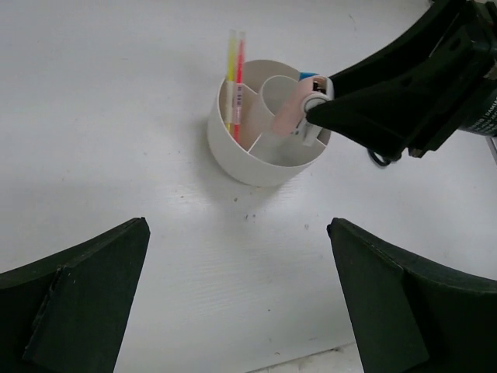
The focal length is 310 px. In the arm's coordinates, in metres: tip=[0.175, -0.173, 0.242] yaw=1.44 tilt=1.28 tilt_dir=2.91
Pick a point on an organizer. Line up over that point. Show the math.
Organizer: at (275, 166)
Spot straight below the gripper: (182, 274)
Error right in the image ≈ 0.085 m
Error up in the image ≈ 0.112 m
Image right, in the arm's axes = (cos(yaw), sin(yaw)) = (cos(1.44), sin(1.44)) = (0.130, 0.991)
Image up, in the arm's axes = (-sin(yaw), cos(yaw)) = (-0.991, 0.130)
Move = error right × image right + error up × image up = 0.085 × (0.130, 0.991) + 0.112 × (-0.991, 0.130) = (-0.100, 0.099) m
New position = tip + move = (0.175, -0.173) + (-0.100, 0.099) = (0.075, -0.074) m
Distance to move = √((-0.100)² + 0.099²) = 0.141 m
Lined up already (within 0.02 m)? 0.141 ≥ 0.02, so no
